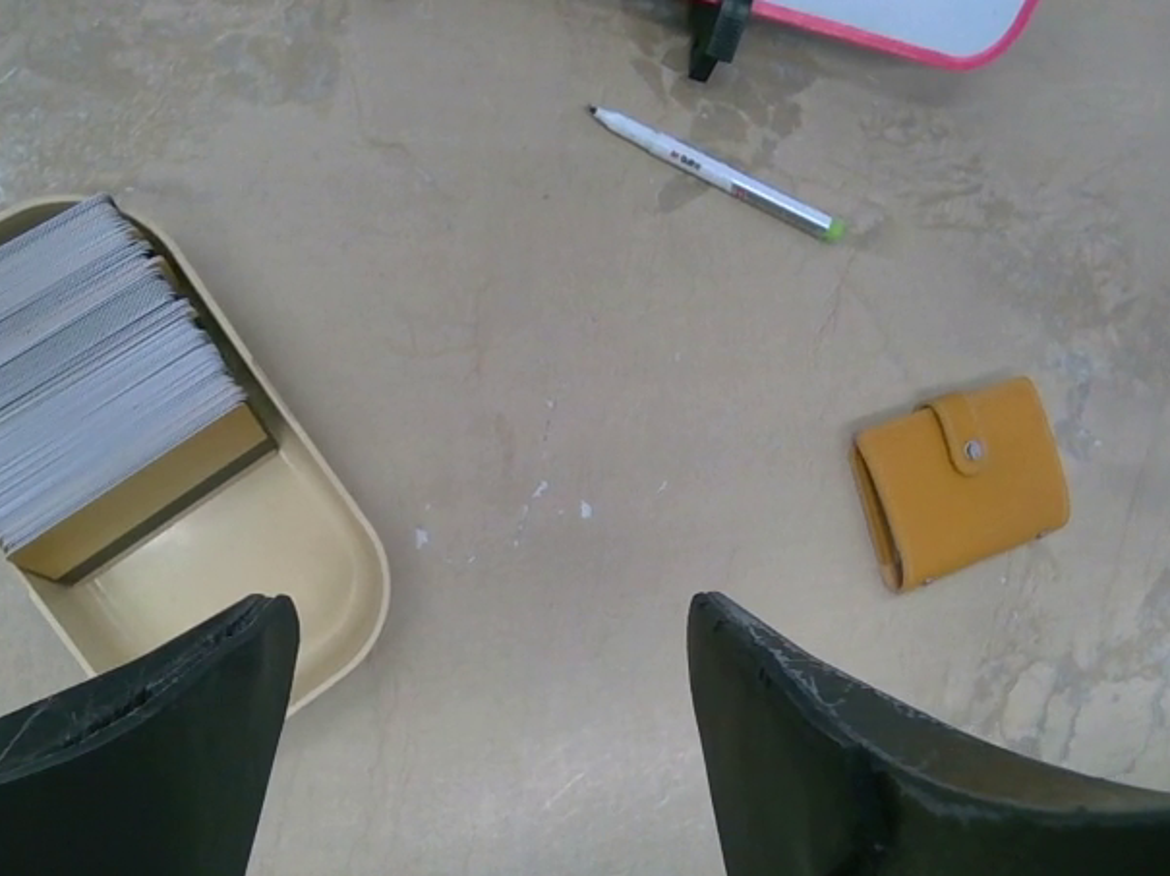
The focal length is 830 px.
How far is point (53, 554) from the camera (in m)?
0.27
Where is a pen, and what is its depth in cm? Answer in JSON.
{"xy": [666, 146], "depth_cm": 36.8}
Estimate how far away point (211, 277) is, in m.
0.32
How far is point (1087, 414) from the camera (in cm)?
43.3
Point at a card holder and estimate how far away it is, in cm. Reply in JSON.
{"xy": [962, 482], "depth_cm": 39.1}
